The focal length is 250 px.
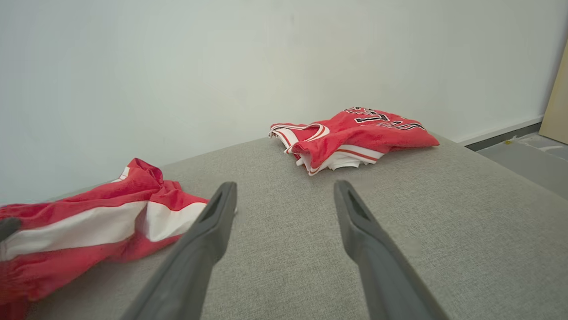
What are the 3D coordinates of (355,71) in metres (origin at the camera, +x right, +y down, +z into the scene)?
(0.193, -0.242, 0.679)

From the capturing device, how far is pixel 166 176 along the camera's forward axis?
41.7cm

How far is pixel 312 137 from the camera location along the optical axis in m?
0.33

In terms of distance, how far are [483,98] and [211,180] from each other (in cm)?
91.6

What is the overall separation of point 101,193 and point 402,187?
0.33m

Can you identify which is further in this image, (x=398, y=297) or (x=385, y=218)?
(x=385, y=218)

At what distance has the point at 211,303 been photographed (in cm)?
19.6

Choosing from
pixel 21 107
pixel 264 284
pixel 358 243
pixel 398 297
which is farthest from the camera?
pixel 21 107

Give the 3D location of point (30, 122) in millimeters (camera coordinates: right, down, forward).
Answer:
(-598, -89, 578)

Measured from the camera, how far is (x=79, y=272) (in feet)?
0.68

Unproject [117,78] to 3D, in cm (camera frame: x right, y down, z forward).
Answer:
(-38.3, -18.6, 58.2)

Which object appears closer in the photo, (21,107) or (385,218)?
(385,218)

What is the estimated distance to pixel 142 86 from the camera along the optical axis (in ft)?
1.96

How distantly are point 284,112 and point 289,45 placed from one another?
16.5 centimetres

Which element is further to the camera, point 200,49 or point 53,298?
point 200,49

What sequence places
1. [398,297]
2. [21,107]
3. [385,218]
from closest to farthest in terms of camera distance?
[398,297], [385,218], [21,107]

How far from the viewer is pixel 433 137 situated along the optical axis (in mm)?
345

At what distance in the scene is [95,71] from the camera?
56.9 centimetres

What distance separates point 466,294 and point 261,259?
0.17 m

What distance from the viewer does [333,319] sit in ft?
0.56

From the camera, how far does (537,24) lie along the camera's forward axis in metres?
0.72

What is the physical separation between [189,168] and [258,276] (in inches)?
10.81

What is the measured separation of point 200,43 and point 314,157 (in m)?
0.47
